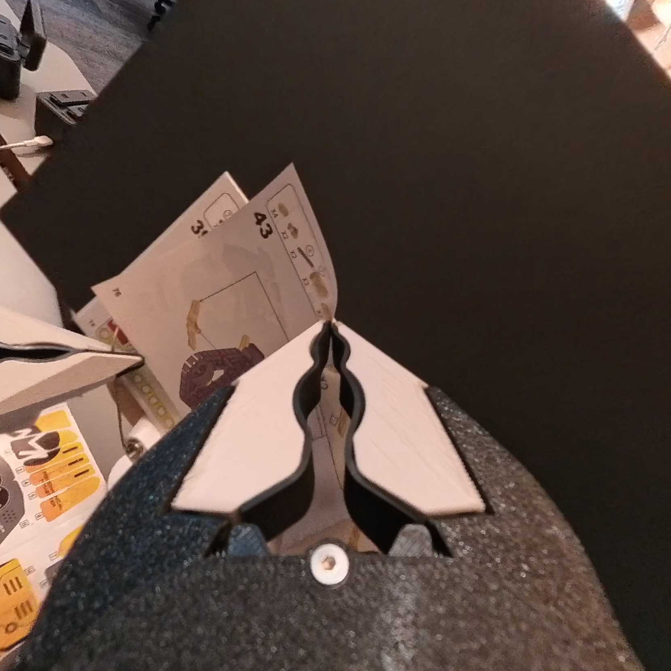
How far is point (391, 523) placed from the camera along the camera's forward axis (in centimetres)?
6.6

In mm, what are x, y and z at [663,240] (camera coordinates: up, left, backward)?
(36, -128, -130)

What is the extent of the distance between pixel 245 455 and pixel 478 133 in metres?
0.150

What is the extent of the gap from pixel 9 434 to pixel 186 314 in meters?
0.214

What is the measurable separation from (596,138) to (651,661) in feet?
0.770

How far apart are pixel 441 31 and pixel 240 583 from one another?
0.622ft

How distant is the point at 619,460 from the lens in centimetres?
14.1

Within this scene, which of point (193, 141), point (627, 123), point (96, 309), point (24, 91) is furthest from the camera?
point (24, 91)

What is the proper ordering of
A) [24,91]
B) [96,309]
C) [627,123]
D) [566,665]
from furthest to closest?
[24,91]
[96,309]
[627,123]
[566,665]

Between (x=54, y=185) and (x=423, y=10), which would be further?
(x=54, y=185)

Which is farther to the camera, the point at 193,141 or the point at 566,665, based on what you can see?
the point at 193,141

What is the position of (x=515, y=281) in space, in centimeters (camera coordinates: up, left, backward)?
(2.2, -7.8, -14.3)

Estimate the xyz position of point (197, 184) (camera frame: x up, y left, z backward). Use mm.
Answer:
(72, 67, -166)

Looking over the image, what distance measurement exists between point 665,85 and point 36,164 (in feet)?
1.800

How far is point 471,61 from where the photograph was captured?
0.449 ft

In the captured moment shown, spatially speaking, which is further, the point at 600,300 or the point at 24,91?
the point at 24,91

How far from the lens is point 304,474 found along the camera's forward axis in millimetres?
69

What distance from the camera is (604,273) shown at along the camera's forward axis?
13.6 centimetres

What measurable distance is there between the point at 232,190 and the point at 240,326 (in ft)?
0.215

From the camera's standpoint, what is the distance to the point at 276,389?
0.093m

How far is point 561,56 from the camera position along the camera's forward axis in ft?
0.428

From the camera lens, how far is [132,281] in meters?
0.178

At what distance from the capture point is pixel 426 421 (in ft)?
0.270
